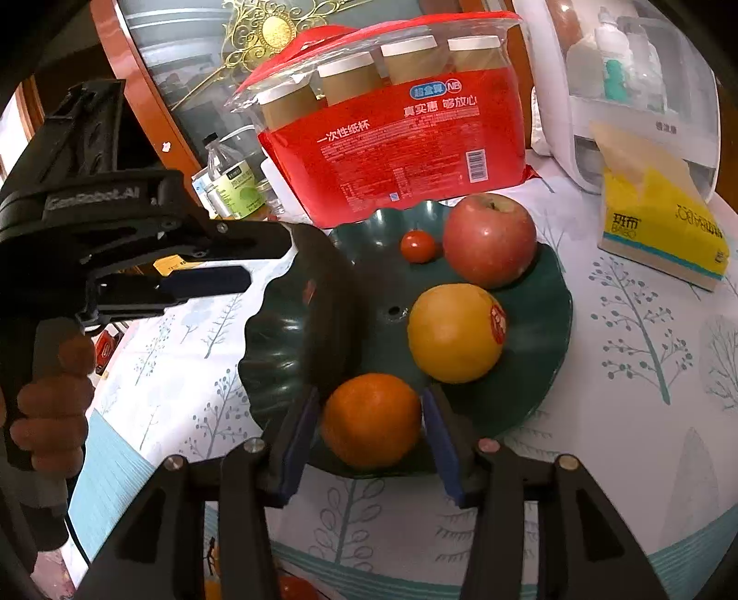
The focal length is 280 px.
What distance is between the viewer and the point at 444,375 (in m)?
0.136

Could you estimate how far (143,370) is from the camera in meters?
0.304

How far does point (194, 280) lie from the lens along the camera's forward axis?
14.5 centimetres

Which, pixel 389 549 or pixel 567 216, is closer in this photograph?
pixel 389 549

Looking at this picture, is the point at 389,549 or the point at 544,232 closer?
the point at 389,549

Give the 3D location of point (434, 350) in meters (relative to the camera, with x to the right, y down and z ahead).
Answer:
(0.031, 0.016, 0.134)

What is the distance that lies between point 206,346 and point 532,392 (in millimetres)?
305

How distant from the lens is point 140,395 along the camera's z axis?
10.61 inches

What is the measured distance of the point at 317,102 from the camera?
0.221 meters

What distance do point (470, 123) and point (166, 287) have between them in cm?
29.3

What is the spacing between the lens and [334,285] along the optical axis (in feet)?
0.547

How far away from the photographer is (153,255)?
0.085 m

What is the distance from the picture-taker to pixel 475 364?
0.128 metres

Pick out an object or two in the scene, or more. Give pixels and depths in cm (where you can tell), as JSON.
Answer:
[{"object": "red sticker", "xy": [498, 325], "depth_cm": 12.8}, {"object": "dark green scalloped plate", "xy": [544, 296], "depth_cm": 15.5}, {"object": "red apple", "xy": [490, 240], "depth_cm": 15.4}, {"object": "small tomato", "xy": [418, 246], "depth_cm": 22.0}, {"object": "yellow tissue pack", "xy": [660, 222]}, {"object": "orange tangerine", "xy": [371, 420], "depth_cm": 10.1}]

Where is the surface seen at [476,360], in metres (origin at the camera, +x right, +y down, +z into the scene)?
(0.051, 0.021, 0.127)

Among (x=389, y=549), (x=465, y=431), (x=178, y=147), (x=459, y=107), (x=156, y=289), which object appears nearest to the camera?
(x=465, y=431)

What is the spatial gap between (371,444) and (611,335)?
0.165m

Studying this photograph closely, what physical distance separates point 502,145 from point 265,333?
303mm
